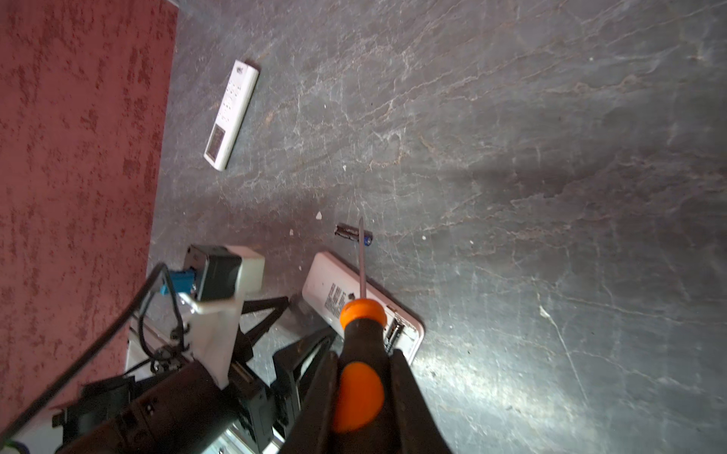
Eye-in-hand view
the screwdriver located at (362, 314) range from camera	9.7 cm.
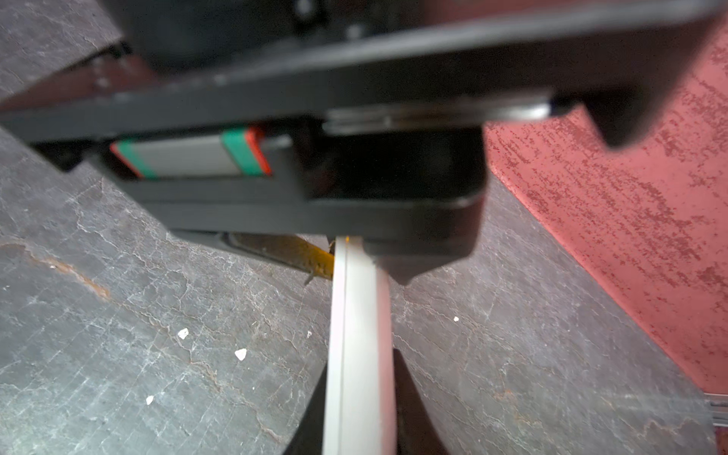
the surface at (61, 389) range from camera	17.4 cm.
